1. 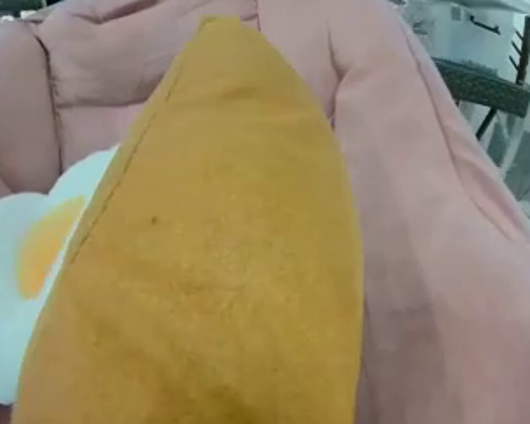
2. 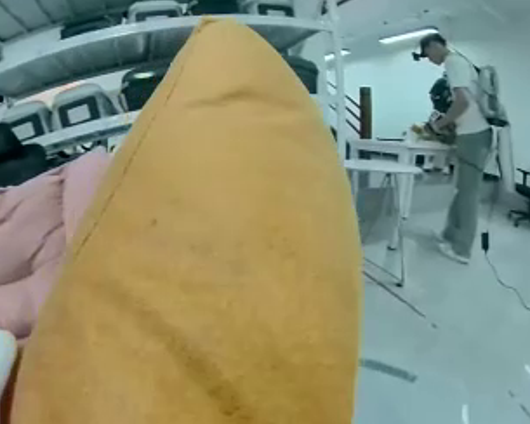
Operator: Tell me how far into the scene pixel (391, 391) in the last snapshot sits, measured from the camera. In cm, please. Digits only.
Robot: 60.6
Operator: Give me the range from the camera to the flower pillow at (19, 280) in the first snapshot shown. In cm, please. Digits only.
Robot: 17.9
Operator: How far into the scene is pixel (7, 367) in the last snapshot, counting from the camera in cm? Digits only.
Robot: 24.3
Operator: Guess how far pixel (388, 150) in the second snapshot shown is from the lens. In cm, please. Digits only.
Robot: 197.9
